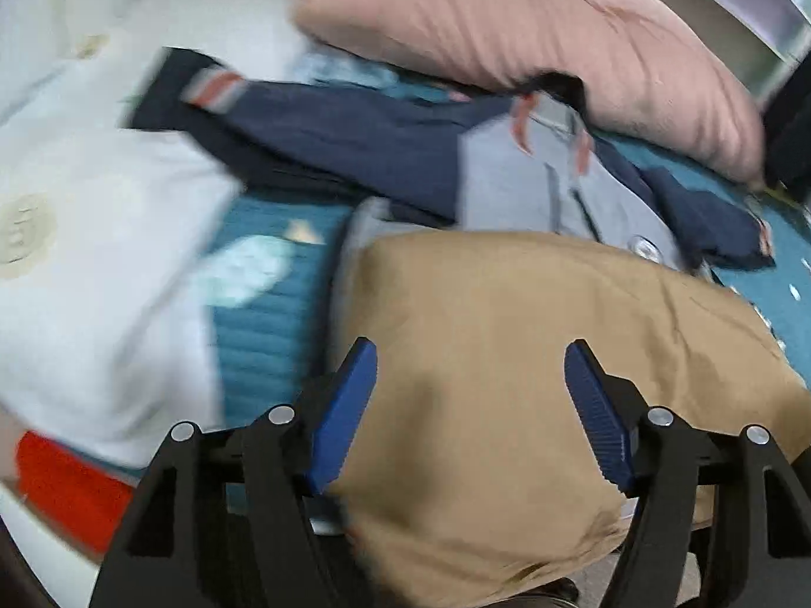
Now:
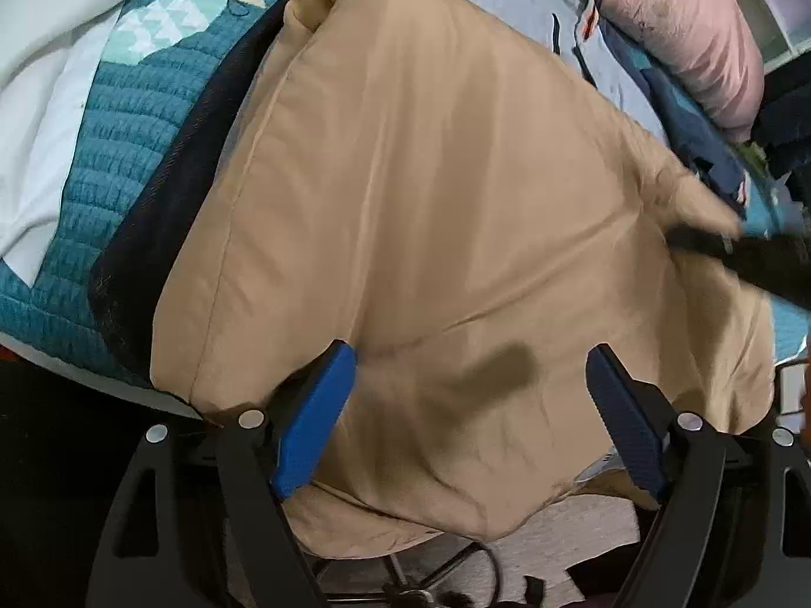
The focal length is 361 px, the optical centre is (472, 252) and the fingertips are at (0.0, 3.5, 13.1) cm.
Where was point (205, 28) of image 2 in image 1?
[283, 272]
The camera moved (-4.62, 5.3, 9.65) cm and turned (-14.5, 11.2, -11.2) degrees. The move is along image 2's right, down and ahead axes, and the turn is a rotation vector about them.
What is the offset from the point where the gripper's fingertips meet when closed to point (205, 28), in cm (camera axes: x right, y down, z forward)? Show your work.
Match in image 1: (283, 272)
Lens distortion: too large to triangulate
Estimated depth ~ 14.3 cm
Right of the camera ~ -16.5 cm
Down from the camera ~ -13.9 cm
From the fingertips = (right, down, depth) - fingertips = (-16.5, -13.9, 14.3) - (0.0, 3.5, 13.1) = (-16.5, -17.4, 1.2) cm
Between the fingers? no
